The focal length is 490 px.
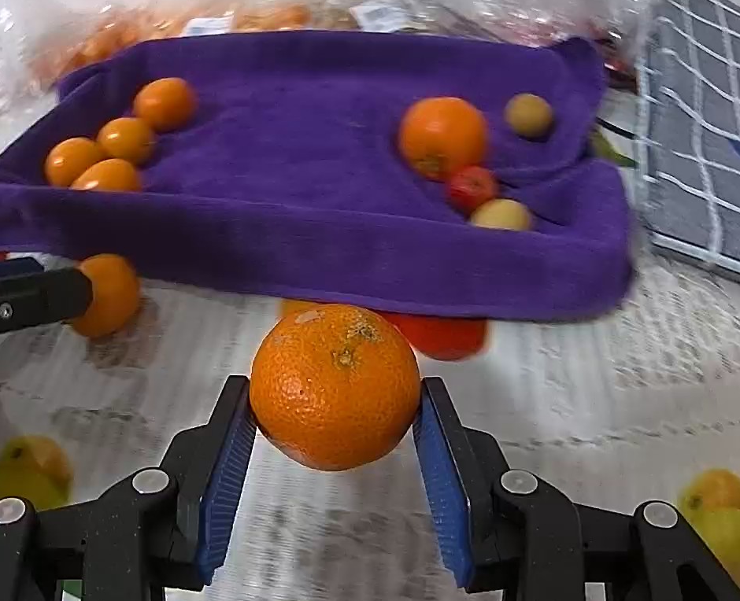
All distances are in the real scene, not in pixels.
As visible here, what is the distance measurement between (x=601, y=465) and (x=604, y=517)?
0.258 feet

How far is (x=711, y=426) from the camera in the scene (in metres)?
0.147

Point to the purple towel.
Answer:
[293, 202]

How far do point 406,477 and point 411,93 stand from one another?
0.251 meters

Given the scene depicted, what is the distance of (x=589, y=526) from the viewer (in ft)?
0.242

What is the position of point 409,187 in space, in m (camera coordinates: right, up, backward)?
(0.019, 0.054, -0.228)

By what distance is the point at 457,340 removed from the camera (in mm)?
182

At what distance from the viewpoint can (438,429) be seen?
100mm

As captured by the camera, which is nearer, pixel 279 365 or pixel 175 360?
pixel 279 365

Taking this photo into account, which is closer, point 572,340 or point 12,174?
point 572,340

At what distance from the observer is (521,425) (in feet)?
0.515

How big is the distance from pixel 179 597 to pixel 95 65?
0.352 metres

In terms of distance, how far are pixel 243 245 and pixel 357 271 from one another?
0.150ft

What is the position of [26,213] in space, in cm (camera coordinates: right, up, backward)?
(-17.7, 4.2, -20.2)

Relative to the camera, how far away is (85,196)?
189mm

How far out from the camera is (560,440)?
0.498 feet

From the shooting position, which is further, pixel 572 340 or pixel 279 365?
pixel 572 340

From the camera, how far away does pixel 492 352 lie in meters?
0.178
